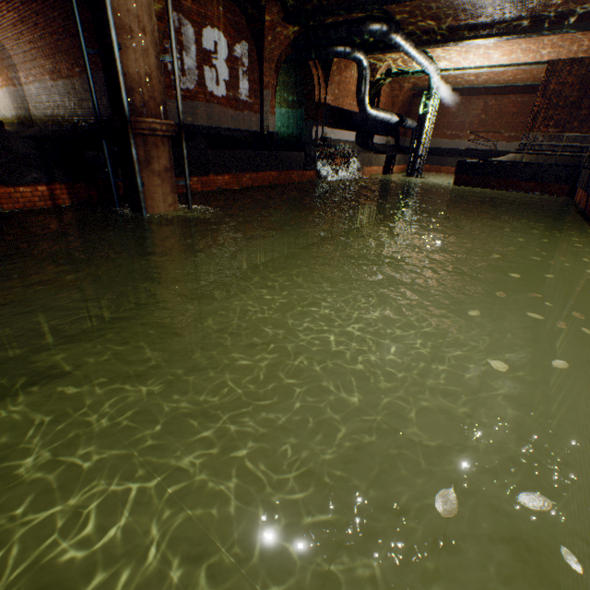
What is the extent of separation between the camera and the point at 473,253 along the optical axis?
1612 cm

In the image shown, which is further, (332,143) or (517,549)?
(332,143)

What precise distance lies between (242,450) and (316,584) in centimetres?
251

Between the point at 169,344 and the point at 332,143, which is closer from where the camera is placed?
the point at 169,344

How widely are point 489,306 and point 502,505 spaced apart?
8.66 m

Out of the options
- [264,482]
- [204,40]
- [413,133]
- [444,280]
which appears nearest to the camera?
[264,482]

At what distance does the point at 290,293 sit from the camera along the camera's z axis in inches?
464

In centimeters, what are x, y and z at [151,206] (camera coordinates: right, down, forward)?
(-296, -184, 609)

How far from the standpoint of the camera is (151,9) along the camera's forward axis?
505 cm

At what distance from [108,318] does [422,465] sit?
27.1 ft

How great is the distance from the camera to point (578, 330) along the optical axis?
243 inches

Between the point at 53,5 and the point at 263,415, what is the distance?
14.5 metres

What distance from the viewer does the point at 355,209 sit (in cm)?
1822

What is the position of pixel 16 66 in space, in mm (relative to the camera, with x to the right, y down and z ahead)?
(-13234, -10828, 14000)

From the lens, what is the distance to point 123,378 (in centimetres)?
714

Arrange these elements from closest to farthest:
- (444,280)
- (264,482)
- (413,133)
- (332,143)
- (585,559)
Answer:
(585,559) < (264,482) < (444,280) < (332,143) < (413,133)

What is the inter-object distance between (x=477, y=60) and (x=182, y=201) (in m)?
16.8

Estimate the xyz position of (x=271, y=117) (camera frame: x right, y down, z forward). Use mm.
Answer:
(-1057, -7980, 13266)

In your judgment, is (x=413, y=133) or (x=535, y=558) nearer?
(x=535, y=558)

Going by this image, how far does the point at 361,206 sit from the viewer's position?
740 inches

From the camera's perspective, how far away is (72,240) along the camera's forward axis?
6.77 meters

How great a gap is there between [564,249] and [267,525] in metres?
12.7

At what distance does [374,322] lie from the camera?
35.5 ft
